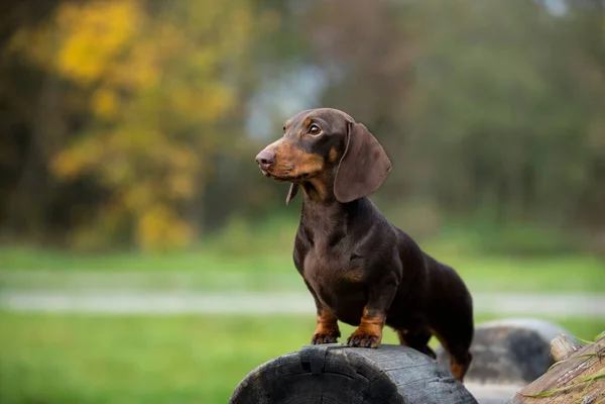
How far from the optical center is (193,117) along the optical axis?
21.0 meters

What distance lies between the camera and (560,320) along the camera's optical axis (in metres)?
9.47

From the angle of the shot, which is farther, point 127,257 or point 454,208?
point 454,208

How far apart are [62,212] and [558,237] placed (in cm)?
1349

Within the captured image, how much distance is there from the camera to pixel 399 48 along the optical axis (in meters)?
24.3

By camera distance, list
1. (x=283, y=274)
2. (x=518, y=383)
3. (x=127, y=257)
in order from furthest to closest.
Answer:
(x=127, y=257) → (x=283, y=274) → (x=518, y=383)

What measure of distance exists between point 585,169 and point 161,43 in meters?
11.6

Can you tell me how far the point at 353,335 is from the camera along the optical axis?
2523mm

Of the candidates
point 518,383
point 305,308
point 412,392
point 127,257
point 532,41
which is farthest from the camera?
point 532,41

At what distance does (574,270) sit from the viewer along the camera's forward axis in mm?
16297

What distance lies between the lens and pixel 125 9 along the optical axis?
1872 cm

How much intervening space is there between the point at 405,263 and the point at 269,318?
8085 mm

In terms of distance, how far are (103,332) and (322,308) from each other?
26.1ft

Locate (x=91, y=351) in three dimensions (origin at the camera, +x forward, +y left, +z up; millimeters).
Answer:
(9234, 2364, -1676)

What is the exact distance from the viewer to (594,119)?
21516 millimetres

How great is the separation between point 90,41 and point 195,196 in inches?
246

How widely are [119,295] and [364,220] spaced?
11018 mm

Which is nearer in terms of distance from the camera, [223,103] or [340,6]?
[223,103]

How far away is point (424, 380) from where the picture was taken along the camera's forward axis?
8.22 feet

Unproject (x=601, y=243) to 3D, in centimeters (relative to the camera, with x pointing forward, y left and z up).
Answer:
(2042, -740, -104)

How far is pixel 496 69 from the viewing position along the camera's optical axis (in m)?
22.1

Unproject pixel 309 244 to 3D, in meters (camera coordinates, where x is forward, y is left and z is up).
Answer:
(2.61, -0.02, -0.14)

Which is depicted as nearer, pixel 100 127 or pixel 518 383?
pixel 518 383
